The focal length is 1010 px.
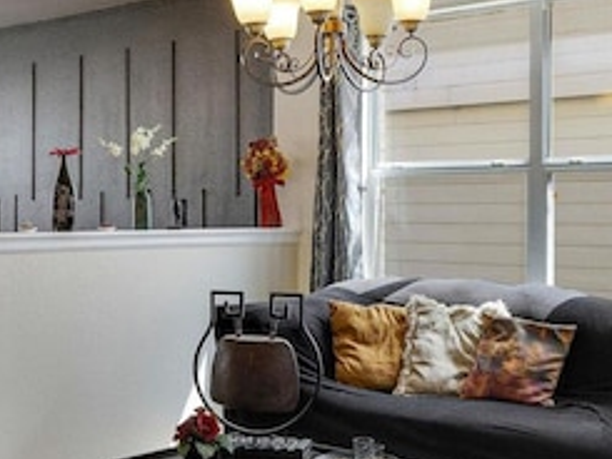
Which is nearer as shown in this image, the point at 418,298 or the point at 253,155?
the point at 418,298

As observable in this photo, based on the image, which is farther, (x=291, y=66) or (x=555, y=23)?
(x=555, y=23)

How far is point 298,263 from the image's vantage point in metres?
5.41

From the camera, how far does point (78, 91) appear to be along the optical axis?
6.76m

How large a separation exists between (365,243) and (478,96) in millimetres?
962

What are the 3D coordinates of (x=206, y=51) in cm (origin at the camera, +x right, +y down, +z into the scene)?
(-59, -106, 601)

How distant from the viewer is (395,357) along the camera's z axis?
4.13 meters

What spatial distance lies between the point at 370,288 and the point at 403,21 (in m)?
1.67

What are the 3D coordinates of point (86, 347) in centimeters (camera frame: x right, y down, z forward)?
(-93, 50, 434)

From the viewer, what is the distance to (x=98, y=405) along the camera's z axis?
173 inches

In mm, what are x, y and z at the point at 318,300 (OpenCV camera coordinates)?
(57, 310, 4430)

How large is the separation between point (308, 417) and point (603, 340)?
1.16 metres

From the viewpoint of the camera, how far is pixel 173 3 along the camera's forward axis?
621cm

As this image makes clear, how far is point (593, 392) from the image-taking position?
3.77 metres

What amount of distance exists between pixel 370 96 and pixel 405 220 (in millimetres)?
671

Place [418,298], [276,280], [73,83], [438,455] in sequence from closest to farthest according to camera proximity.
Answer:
1. [438,455]
2. [418,298]
3. [276,280]
4. [73,83]

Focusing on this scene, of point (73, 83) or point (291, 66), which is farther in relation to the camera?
point (73, 83)

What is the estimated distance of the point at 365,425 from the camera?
3722 mm

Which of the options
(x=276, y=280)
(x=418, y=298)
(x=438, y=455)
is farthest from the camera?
(x=276, y=280)

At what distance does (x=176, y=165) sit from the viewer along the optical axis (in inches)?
244

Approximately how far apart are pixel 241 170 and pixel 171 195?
28.0 inches

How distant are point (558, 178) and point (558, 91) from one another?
398mm

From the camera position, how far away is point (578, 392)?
380cm
